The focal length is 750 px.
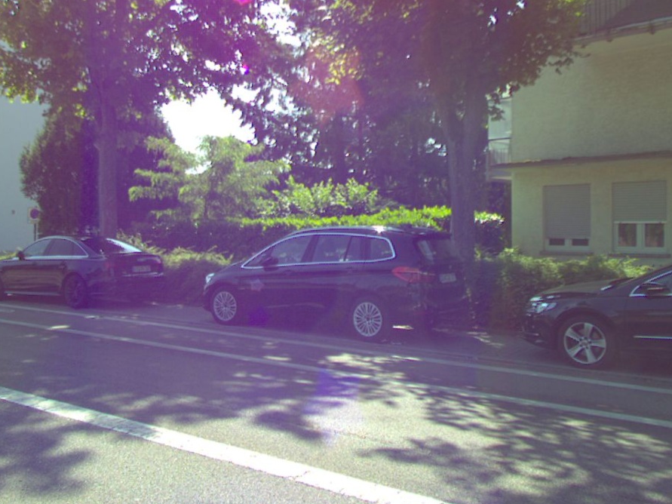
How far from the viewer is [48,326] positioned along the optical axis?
465 inches

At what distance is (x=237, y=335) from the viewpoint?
11.5 metres

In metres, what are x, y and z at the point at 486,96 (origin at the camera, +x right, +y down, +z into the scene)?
(2.51, -2.56, 12.97)

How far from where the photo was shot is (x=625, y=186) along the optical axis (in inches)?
760

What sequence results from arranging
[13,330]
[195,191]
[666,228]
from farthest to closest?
[195,191] > [666,228] > [13,330]

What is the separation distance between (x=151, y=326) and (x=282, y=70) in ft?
88.1

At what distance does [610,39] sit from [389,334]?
11.0m

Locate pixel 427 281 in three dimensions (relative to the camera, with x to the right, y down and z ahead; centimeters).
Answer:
(122, 39, 1058)

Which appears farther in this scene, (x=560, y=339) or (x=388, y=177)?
(x=388, y=177)

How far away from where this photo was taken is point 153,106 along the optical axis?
800 inches

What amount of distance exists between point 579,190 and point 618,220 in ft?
4.05

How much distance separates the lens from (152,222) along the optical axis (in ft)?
83.7

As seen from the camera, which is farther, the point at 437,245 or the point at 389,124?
the point at 389,124

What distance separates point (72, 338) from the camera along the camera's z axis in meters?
10.3

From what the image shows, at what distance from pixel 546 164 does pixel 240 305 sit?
10200 millimetres

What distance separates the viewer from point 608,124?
19.5 metres

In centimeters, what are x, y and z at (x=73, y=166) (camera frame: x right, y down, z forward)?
(-902, -283, 2489)

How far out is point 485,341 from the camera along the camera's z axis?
1117 centimetres

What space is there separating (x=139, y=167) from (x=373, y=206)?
8.13 m

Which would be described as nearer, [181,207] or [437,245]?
[437,245]

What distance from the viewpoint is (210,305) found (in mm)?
12642

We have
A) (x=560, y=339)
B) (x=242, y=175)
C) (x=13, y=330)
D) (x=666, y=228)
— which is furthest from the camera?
(x=242, y=175)

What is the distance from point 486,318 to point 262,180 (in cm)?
1332
